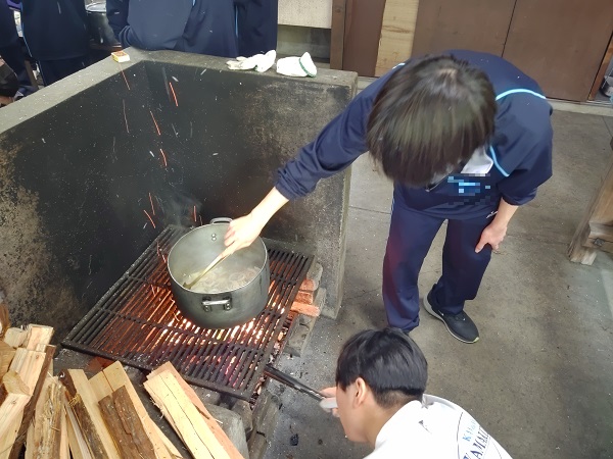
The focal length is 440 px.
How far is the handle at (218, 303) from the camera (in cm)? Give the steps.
Endpoints: (201, 305), (231, 304)
Real span: about 9.0 cm
Span in the image = sqrt((231 - 201)^2 + (305 - 304)^2) = 30 px
Distance = focal length * real span / span in the image = 440 * 9.0 / 30 = 132.0 cm
